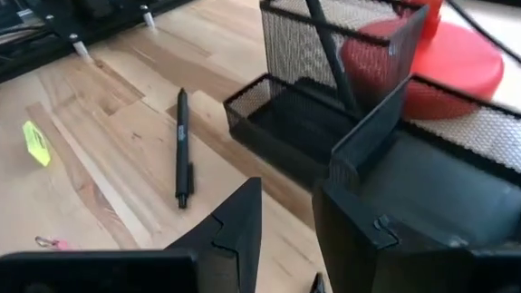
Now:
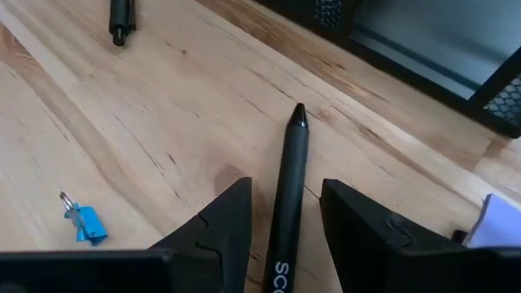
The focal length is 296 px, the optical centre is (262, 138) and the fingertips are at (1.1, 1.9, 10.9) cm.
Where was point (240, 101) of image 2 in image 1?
[273, 263]
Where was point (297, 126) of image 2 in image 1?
out of view
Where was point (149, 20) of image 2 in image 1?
[203, 185]
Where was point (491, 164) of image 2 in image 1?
out of view
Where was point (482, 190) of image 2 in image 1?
out of view
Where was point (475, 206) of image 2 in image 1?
out of view
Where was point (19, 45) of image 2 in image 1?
[105, 200]
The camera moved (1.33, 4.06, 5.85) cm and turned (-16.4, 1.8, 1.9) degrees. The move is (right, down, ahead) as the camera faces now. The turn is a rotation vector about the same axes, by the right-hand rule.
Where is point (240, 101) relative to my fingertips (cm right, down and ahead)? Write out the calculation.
Same point in image 1: (273, 263)
Lens distortion: small
Without the rotation = (273, 263) rotated by (16.4, -1.8, -1.9) degrees = (266, 171)
Disparity in y = 171 - 101 = 70 px
Pixels from centre = 171 - 138 = 33 px
Depth = (focal length * move down - pixels from centre * move ahead) / disparity = (296 * 4.06 - 33 * 5.85) / 70 = (1201.76 - 193.05) / 70 = 1008.71 / 70 = 14.4 cm
Right of the camera = (x - centre x) * depth / focal length = (240 - 262) * 14.4 / 296 = -1.1 cm
Down from the camera = (y - centre y) * depth / focal length = (101 - 138) * 14.4 / 296 = -1.8 cm
From the fingertips = (right, down, depth) - fingertips = (-1.1, -1.8, 14.4) - (1.1, 1.9, 10.9) = (-2.2, -3.7, 3.5) cm
Between the fingers? no
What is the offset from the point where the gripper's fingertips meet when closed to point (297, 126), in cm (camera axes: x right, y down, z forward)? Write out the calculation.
Same point in image 1: out of view, so can't triangulate
Estimated depth: about 12.0 cm
Right of the camera = (x - centre x) * depth / focal length = (297 - 262) * 12.0 / 296 = 1.4 cm
Down from the camera = (y - centre y) * depth / focal length = (126 - 138) * 12.0 / 296 = -0.5 cm
From the fingertips = (right, down, depth) - fingertips = (1.4, -0.5, 12.0) - (1.1, 1.9, 10.9) = (0.3, -2.4, 1.1) cm
Between the fingers? no
